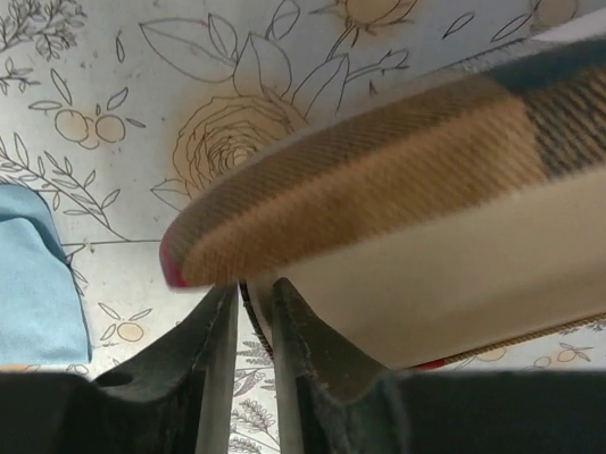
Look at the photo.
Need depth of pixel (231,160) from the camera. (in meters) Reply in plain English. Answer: In this image, the depth of pixel (231,160) is roughly 0.141 meters.
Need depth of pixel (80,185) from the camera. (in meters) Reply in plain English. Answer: In this image, the depth of pixel (80,185) is roughly 0.139 meters.
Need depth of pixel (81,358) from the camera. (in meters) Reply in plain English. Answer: In this image, the depth of pixel (81,358) is roughly 0.175 meters.
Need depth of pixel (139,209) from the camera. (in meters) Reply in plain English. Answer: In this image, the depth of pixel (139,209) is roughly 0.146 meters.
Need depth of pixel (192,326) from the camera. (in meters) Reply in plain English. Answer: In this image, the depth of pixel (192,326) is roughly 0.099 meters.
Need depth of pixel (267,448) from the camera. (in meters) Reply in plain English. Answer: In this image, the depth of pixel (267,448) is roughly 0.213 meters.
